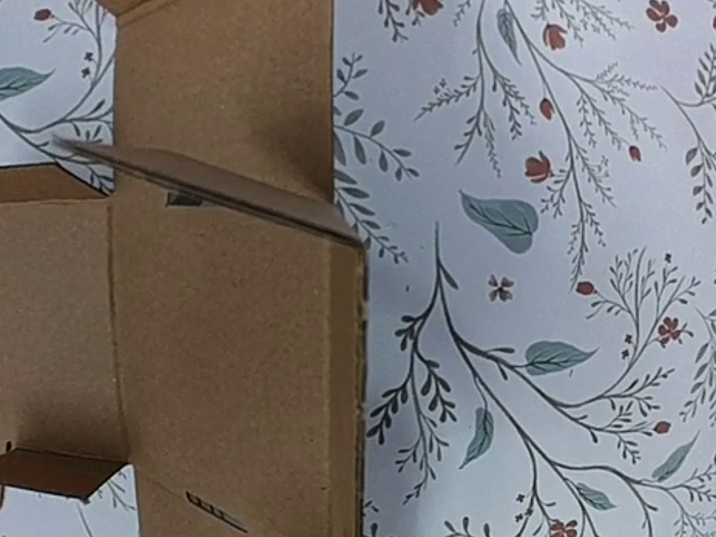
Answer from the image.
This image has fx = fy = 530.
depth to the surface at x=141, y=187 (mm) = 166
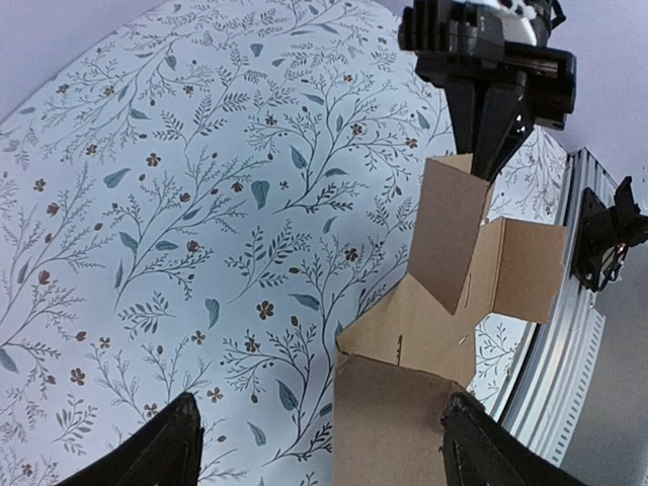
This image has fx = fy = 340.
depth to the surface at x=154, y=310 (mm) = 291
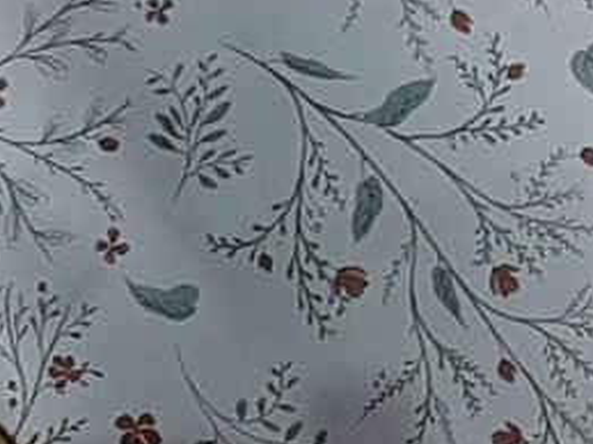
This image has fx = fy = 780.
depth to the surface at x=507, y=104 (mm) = 274
